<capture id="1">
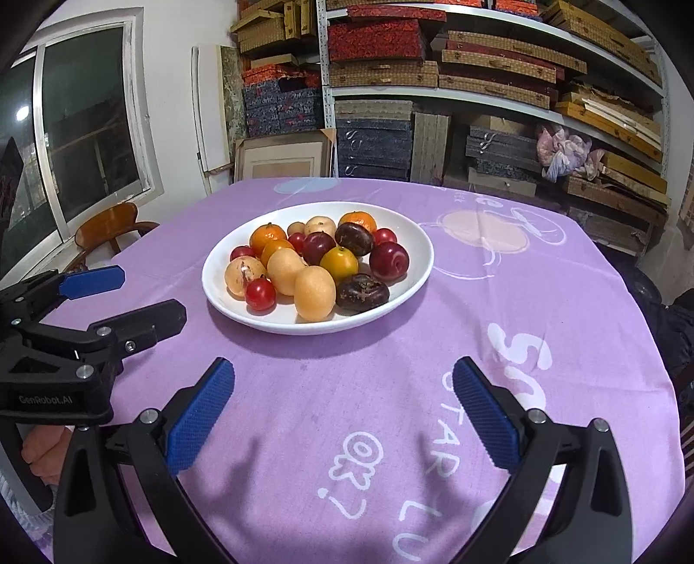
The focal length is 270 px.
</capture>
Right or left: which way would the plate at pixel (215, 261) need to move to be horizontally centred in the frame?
right
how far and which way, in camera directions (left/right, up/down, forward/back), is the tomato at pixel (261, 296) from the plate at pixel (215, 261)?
7.8 centimeters right, 3.9 centimeters down, 5.7 centimeters back
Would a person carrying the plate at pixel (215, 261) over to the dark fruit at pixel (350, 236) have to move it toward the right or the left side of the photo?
right
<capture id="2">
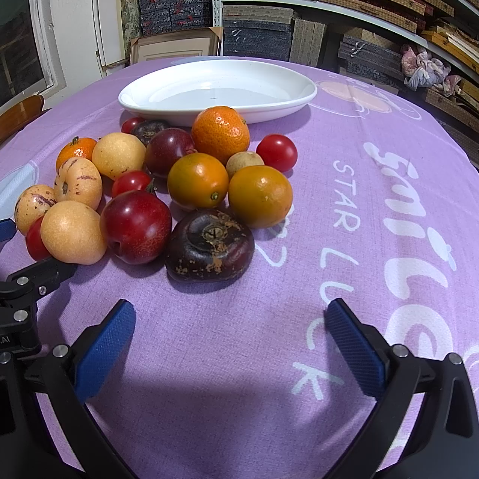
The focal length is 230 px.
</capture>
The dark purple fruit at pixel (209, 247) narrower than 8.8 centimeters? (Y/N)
Y
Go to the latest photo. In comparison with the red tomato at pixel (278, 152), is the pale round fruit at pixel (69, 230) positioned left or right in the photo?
left
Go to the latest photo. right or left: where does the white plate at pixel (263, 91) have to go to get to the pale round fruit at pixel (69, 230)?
left
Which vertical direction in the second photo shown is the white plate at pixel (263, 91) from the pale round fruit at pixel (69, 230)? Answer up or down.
up
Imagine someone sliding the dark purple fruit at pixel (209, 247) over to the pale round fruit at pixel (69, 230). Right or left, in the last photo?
left
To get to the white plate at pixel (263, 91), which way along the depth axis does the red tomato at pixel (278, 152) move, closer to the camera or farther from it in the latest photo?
farther
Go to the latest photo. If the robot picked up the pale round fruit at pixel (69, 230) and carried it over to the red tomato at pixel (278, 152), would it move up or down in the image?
up
